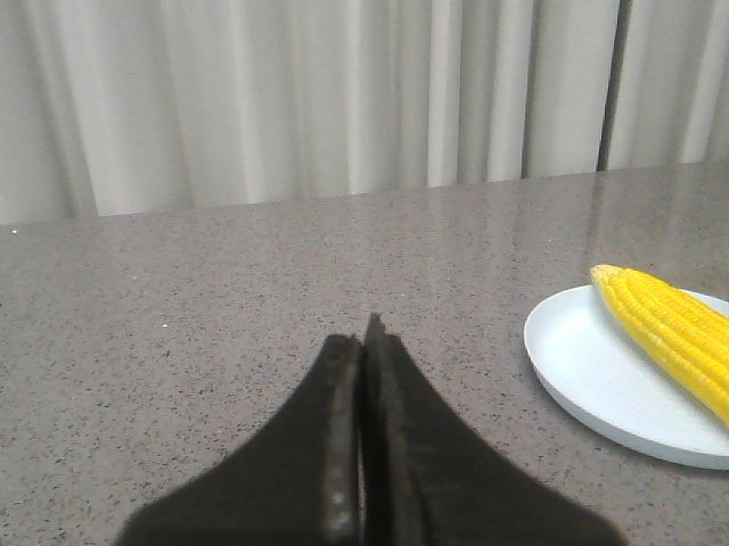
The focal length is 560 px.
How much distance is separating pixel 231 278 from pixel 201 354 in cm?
12.3

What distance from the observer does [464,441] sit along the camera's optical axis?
78 mm

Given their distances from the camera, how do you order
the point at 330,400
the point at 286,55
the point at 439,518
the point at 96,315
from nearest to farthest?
the point at 439,518
the point at 330,400
the point at 96,315
the point at 286,55

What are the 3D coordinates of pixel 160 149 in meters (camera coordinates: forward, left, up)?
(0.690, 0.253, 0.121)

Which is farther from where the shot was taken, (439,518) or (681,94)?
(681,94)

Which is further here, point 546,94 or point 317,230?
point 546,94

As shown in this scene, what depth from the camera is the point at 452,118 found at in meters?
0.729

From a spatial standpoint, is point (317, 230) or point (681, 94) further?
point (681, 94)

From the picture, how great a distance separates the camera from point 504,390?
36.8 cm

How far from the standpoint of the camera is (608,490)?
0.965 ft

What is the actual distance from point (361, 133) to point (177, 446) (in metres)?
0.474

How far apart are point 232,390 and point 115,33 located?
0.454m

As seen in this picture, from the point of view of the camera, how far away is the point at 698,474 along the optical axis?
0.988 feet

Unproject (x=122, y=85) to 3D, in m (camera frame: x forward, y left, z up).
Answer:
(0.643, 0.278, 0.185)

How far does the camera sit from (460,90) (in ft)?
2.380

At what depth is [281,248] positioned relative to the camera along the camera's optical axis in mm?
588

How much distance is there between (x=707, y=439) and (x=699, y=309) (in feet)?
0.296

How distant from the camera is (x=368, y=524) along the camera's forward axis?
0.094 meters

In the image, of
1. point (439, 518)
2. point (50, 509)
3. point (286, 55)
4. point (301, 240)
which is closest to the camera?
point (439, 518)

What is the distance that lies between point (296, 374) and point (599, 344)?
0.218 metres

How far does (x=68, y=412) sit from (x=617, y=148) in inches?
29.23

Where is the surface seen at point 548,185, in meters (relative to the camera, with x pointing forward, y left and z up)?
(0.741, -0.242, 0.082)

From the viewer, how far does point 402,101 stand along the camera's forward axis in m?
0.727
